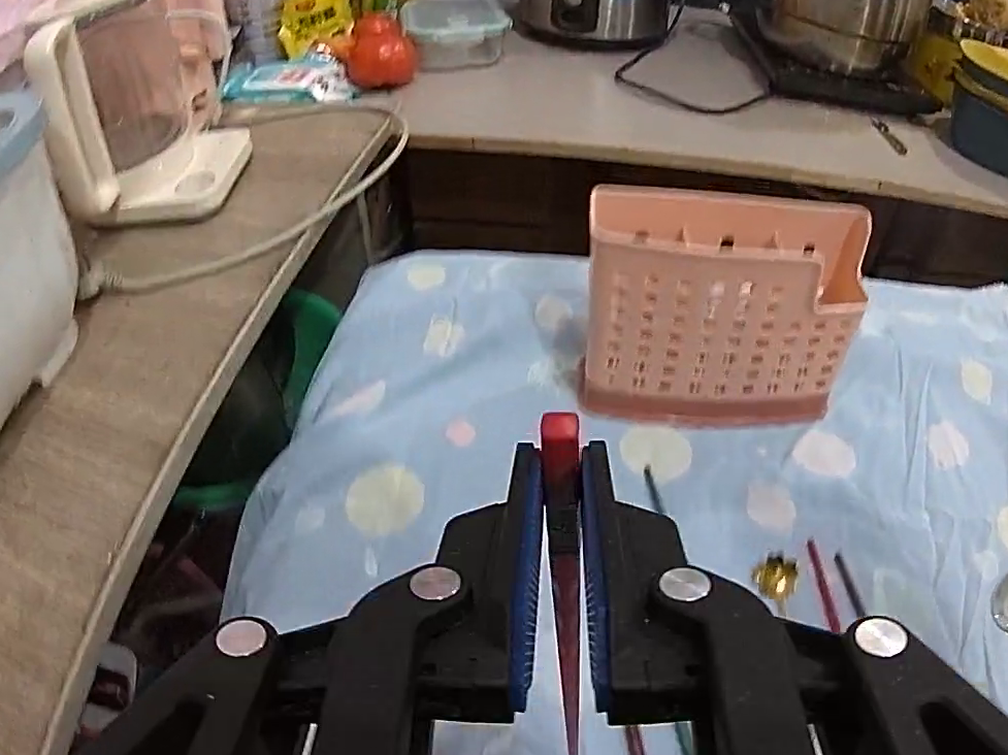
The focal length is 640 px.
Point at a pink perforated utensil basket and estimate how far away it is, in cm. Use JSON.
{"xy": [720, 323], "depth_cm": 38.4}
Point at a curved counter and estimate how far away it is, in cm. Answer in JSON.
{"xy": [148, 369], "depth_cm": 36.6}
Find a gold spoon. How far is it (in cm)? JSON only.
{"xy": [777, 572], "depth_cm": 33.4}
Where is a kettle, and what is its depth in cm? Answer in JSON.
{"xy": [132, 122], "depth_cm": 53.2}
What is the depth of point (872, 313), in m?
0.516
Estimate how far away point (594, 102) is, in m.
0.776
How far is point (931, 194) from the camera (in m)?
0.675
